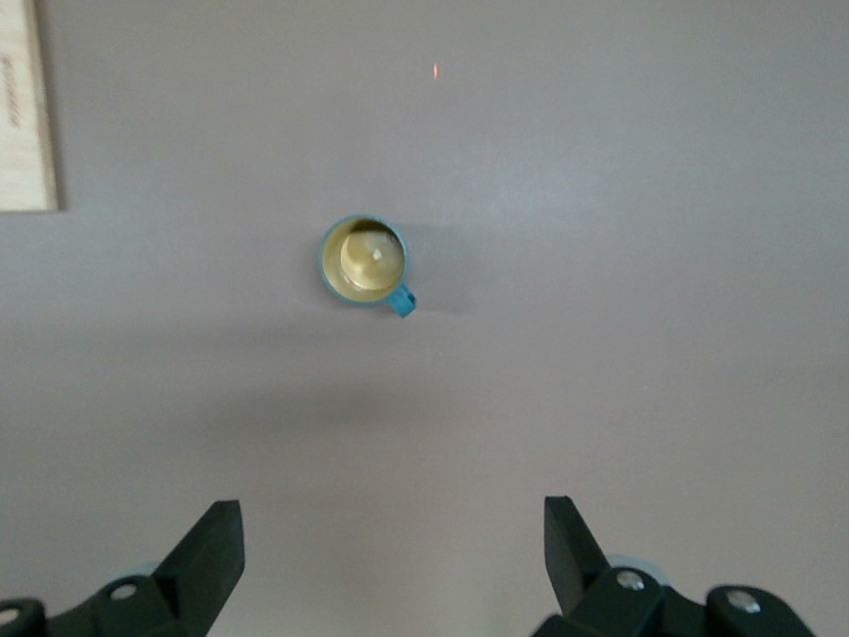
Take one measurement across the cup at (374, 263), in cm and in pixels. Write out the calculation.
Real size ≈ 9.7 cm
Edge pixels: (320, 249), (406, 272)
Size in the image = √((406 - 320)² + (272 - 249)²) = 89 px
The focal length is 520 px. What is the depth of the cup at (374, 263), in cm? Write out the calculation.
Distance from the camera = focal length × real size / size in the image = 520 × 9.7 / 89 = 56.7 cm
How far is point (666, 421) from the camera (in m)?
0.588
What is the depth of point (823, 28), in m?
0.526
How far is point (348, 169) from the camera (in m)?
0.555
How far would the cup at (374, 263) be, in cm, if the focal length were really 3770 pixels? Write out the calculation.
Distance from the camera = focal length × real size / size in the image = 3770 × 9.7 / 89 = 410.9 cm
